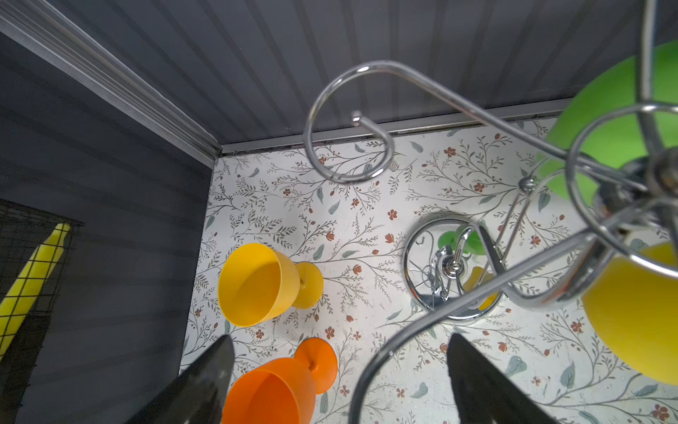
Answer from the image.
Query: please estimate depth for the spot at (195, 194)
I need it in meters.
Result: 0.546 meters
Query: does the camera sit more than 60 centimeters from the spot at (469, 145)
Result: No
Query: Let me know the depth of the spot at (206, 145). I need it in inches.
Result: 21.4 inches
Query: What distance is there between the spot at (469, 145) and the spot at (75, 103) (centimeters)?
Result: 61.9 centimeters
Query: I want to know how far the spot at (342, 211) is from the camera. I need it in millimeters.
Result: 442 millimeters
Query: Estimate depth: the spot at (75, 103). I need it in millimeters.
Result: 346 millimeters
